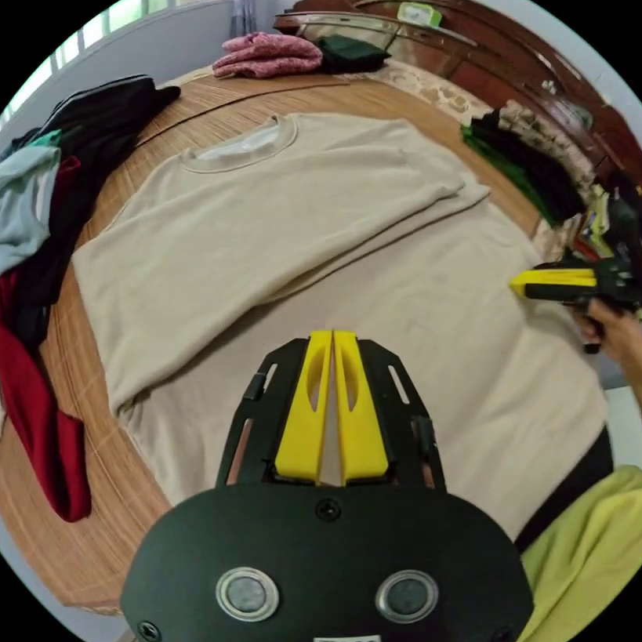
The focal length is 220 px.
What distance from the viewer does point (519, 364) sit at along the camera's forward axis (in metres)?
0.193

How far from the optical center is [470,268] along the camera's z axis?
8.81 inches

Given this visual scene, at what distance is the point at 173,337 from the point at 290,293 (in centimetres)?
10.6

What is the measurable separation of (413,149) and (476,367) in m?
0.325

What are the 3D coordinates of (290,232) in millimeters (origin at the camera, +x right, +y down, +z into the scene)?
(-28, -82, 196)

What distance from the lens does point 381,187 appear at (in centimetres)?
22.9

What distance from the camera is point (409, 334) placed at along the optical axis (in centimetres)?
19.0

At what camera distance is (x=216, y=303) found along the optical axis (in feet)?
0.558

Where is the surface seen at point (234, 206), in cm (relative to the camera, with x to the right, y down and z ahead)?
(-8.9, -11.9, 20.3)

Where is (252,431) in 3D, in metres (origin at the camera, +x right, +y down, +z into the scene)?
(-0.024, 0.038, 0.068)

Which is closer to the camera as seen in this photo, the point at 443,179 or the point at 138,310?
the point at 138,310

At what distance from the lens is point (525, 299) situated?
212 mm

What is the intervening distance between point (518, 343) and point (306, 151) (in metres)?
0.381

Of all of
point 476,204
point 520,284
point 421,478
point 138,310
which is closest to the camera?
point 421,478

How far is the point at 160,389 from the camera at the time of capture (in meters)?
0.158

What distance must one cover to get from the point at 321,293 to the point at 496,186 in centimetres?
47.0

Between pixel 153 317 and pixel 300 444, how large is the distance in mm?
175

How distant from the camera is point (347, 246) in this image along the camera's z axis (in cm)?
19.5

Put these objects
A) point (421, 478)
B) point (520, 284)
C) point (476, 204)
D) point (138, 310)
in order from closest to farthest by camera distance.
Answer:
point (421, 478)
point (138, 310)
point (520, 284)
point (476, 204)

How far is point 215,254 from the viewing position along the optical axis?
0.606 ft

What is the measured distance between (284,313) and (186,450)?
14.7 centimetres

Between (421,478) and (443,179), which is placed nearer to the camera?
(421,478)

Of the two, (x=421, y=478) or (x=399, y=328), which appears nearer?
(x=421, y=478)
